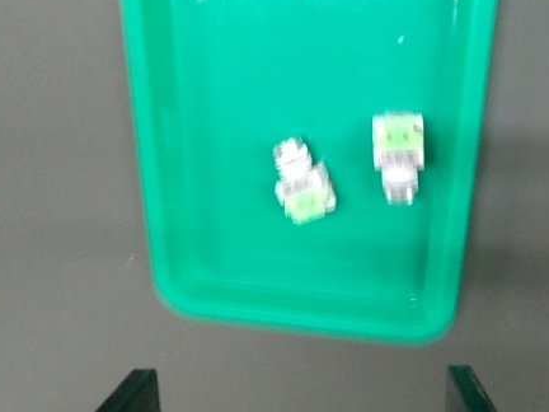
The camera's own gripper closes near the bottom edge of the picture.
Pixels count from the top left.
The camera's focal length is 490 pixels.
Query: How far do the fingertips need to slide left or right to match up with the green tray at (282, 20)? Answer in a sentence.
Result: It comes to 3.0 cm left.
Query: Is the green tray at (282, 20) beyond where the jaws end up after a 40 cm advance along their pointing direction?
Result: nope
